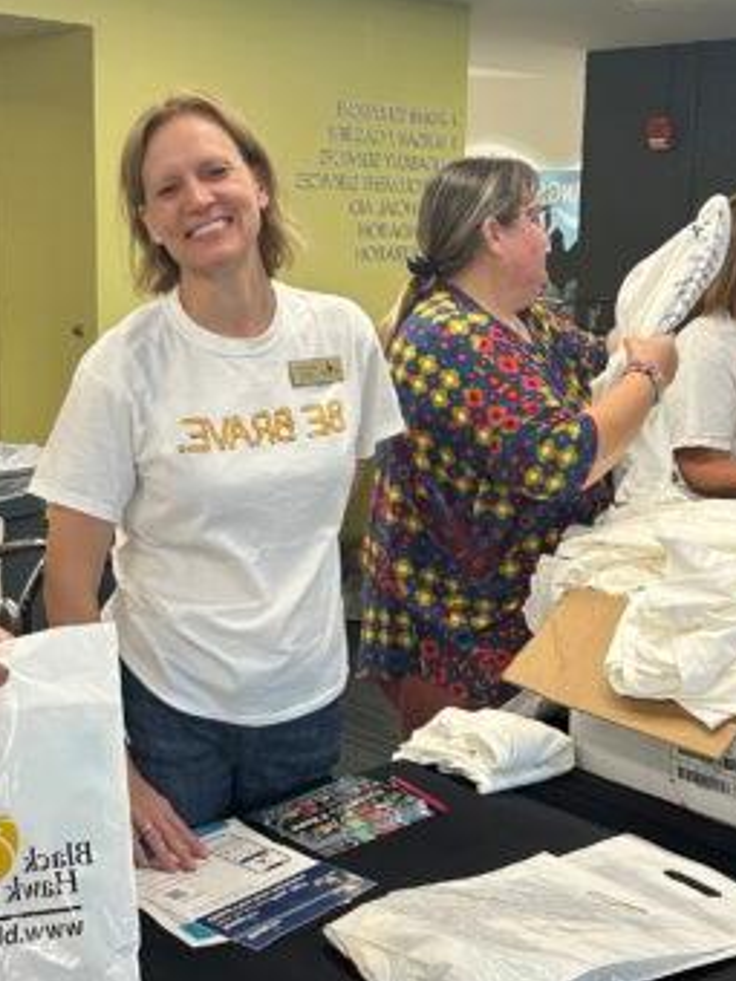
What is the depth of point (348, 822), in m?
1.576
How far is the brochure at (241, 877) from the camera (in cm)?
138.0
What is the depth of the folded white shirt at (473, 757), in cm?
168.1
